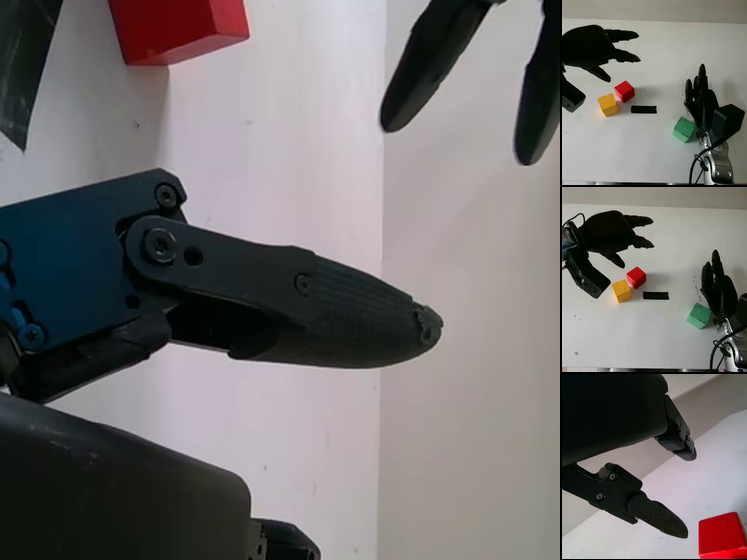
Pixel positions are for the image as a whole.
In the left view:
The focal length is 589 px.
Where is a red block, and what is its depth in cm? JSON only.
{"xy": [170, 12], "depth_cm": 23.9}
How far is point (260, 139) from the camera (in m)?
0.393
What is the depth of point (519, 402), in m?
0.809
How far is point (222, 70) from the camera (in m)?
0.350
